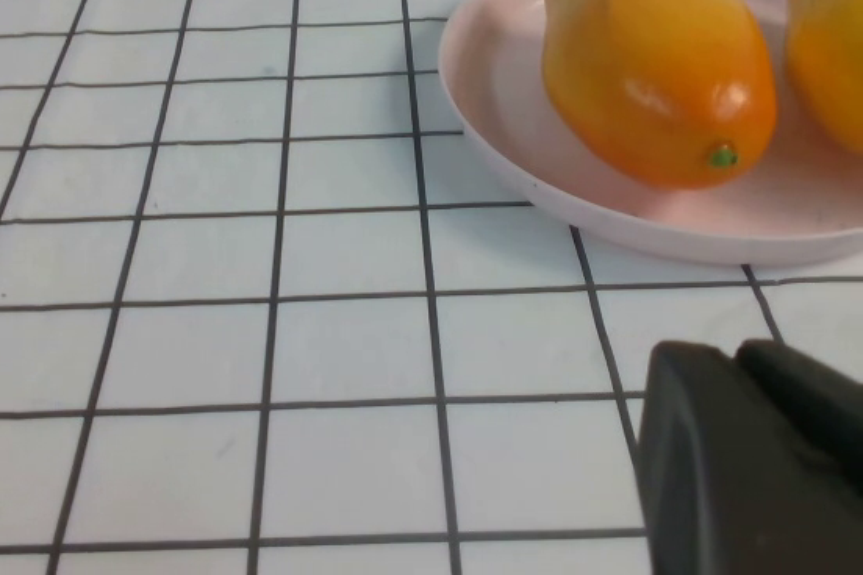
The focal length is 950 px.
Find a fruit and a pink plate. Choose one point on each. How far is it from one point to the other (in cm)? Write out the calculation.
Fruit: at (655, 66), depth ~ 28.2 cm
Pink plate: at (791, 211), depth ~ 30.9 cm
Gap across the image ~ 6.7 cm
Depth gap = 30.9 - 28.2 = 2.7 cm
Total distance = sqrt(gap across the image**2 + depth gap**2) = sqrt(6.7**2 + 2.7**2) = 7.2 cm
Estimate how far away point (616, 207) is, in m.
0.315
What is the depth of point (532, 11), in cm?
39.8
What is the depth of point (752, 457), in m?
0.082
